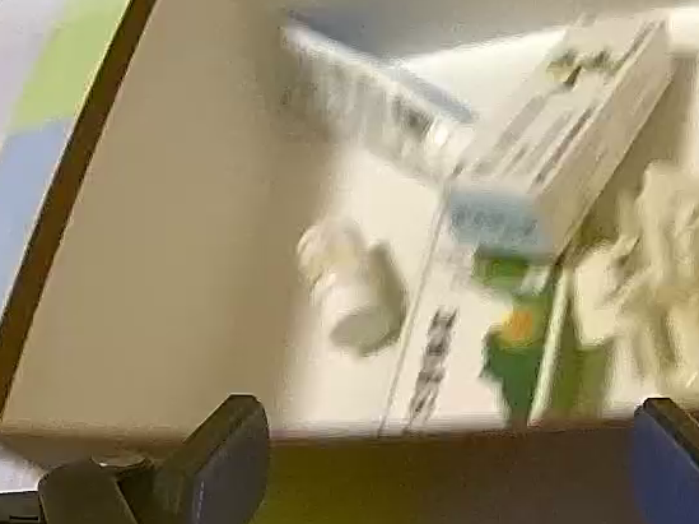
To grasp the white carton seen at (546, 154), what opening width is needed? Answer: 46 mm
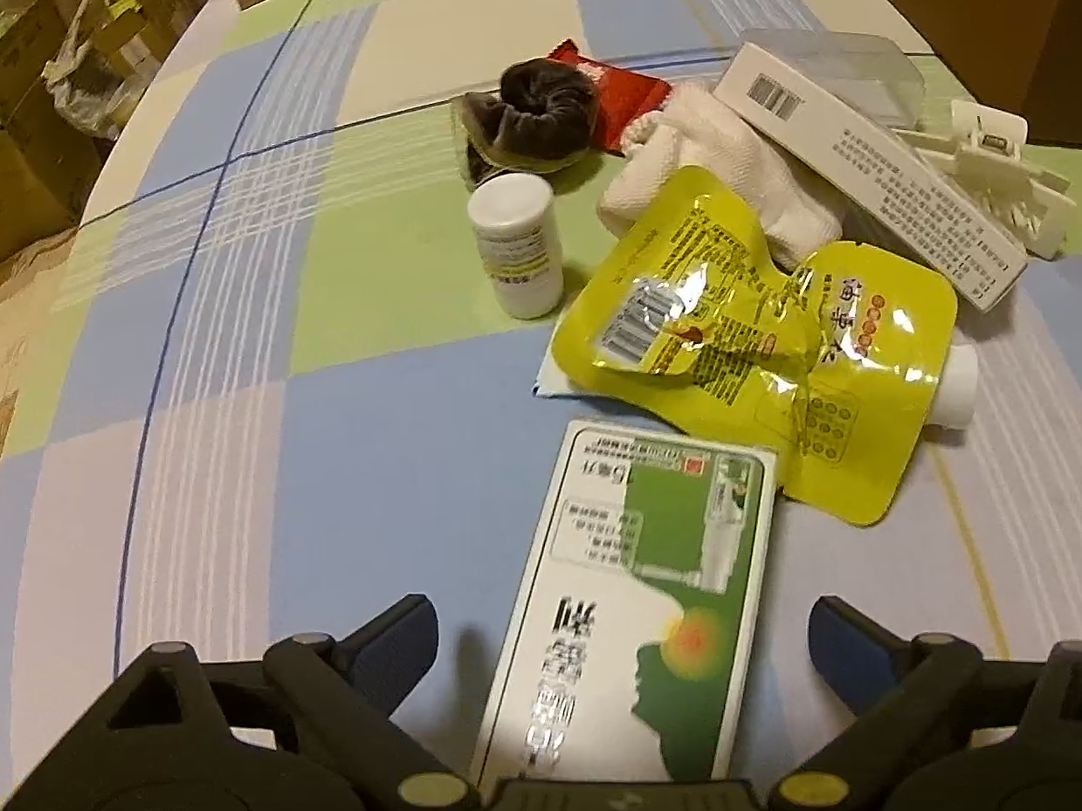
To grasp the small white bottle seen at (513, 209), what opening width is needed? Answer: 26 mm
